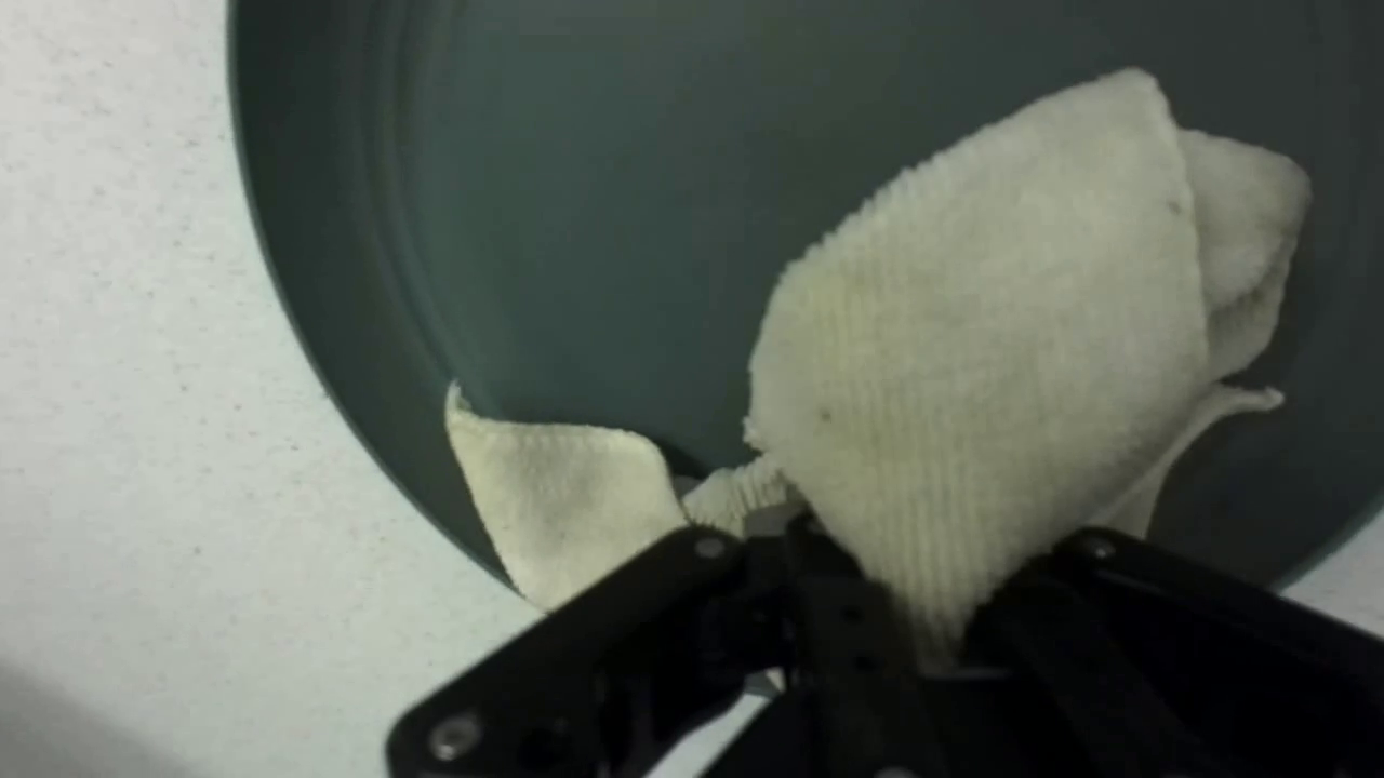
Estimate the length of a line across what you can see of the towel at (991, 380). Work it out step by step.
True size ≈ 19.2 cm
Endpoints: (538, 603), (1298, 230)
Size in pixels = sqrt((1298 - 538)^2 + (603 - 230)^2) = 847 px
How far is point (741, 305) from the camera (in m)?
0.201
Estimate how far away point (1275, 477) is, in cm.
16.9
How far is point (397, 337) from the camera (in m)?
0.217
